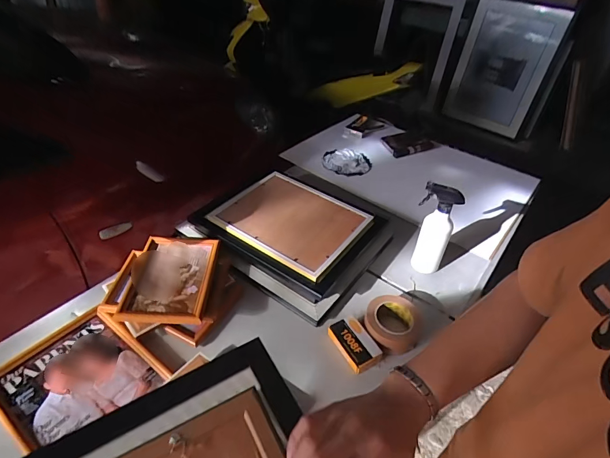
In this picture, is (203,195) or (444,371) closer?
(444,371)

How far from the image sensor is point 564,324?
0.308m

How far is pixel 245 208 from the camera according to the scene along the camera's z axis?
96.0cm

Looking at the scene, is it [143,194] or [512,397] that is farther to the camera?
[143,194]

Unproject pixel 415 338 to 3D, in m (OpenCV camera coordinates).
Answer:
(0.229, 0.226, 0.783)

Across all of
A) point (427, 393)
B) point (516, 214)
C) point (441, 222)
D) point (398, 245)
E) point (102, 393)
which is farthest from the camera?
point (516, 214)

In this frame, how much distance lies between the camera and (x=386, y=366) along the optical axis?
762 mm

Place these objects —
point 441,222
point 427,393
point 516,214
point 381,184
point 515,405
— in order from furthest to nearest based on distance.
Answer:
point 381,184
point 516,214
point 441,222
point 427,393
point 515,405

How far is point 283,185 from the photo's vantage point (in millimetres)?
1056

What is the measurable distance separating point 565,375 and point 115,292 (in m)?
0.804

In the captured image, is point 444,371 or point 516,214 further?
point 516,214

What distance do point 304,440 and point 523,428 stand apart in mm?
182

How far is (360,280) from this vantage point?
909 millimetres

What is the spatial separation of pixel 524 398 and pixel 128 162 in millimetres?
1416

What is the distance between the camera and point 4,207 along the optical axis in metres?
1.049

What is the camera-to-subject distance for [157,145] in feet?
4.080

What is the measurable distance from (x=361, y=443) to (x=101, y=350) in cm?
62.3

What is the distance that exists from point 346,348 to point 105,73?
3.467ft

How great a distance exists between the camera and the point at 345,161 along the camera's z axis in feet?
4.383

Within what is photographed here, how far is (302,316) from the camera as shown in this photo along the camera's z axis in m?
0.829

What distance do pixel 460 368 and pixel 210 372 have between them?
0.881 ft

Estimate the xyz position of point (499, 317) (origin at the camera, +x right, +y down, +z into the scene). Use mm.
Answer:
(207, 94, 403)

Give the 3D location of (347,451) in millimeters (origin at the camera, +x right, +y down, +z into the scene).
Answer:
(34, 176, 298)
